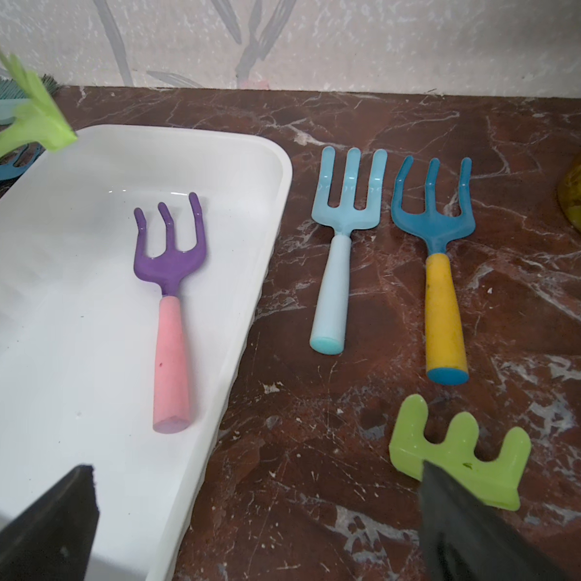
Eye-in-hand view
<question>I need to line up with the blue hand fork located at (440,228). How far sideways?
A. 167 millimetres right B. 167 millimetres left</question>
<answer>A. 167 millimetres right</answer>
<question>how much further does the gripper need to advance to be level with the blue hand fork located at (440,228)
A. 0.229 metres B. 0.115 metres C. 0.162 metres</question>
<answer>A. 0.229 metres</answer>
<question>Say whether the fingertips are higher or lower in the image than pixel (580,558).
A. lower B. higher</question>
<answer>B. higher</answer>
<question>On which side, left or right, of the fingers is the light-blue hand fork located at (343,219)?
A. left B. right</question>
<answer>B. right</answer>
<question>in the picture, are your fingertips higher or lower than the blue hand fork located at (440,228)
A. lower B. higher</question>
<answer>A. lower</answer>
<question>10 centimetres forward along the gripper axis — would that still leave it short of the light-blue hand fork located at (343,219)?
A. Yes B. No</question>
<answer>A. Yes</answer>
